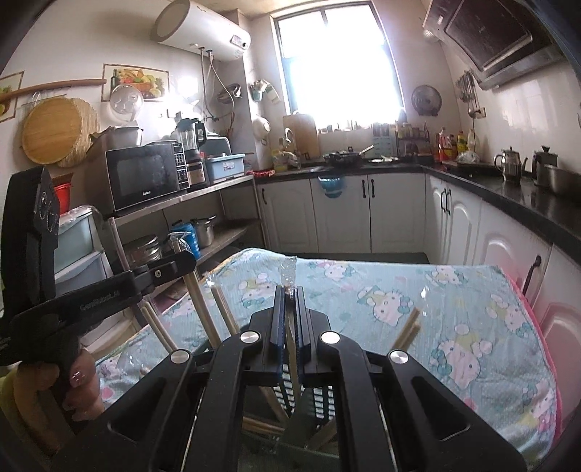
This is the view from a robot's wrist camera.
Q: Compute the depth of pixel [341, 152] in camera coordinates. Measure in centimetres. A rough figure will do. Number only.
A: 166
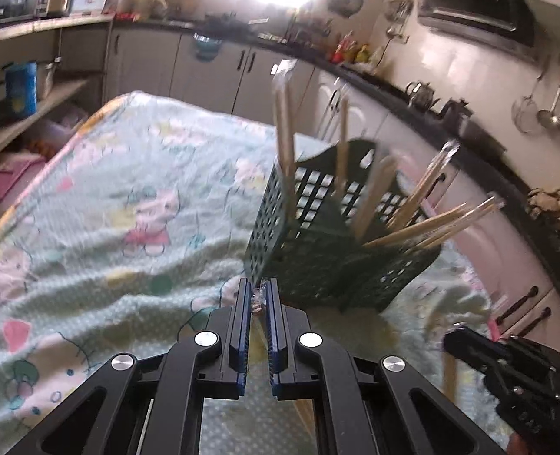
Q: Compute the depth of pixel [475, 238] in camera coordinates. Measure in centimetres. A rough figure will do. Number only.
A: 52
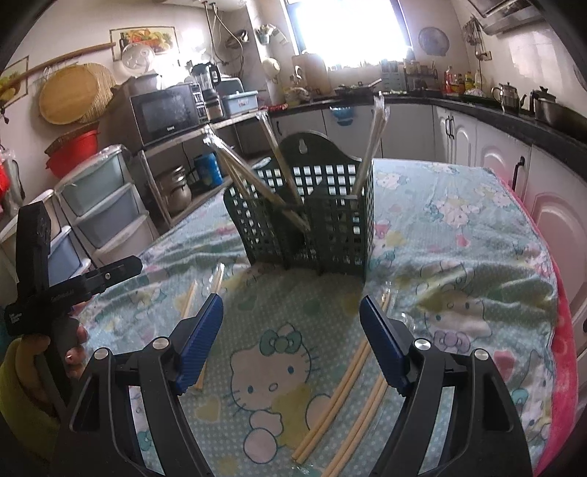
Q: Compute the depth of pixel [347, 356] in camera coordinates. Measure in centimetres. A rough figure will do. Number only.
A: 18
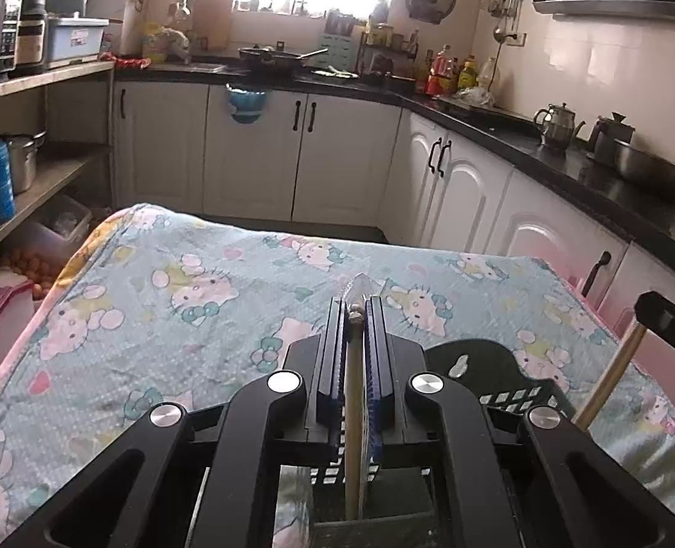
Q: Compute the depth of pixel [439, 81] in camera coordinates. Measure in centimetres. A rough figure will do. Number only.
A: 161
